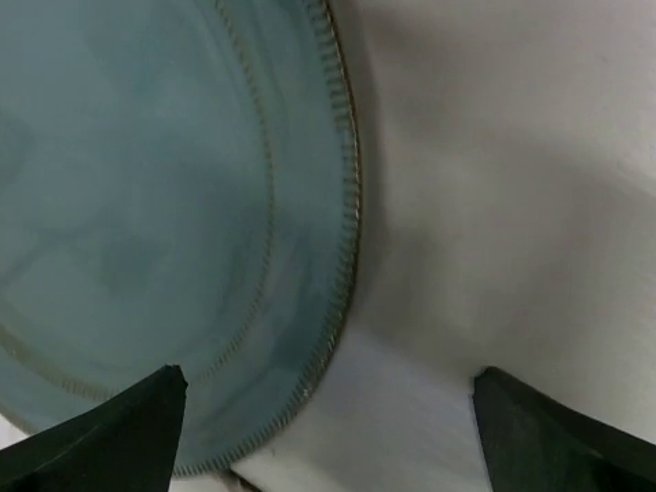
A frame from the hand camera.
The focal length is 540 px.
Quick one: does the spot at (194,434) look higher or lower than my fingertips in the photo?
lower
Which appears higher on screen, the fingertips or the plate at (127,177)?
the plate at (127,177)
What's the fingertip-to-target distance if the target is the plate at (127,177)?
3.6 inches
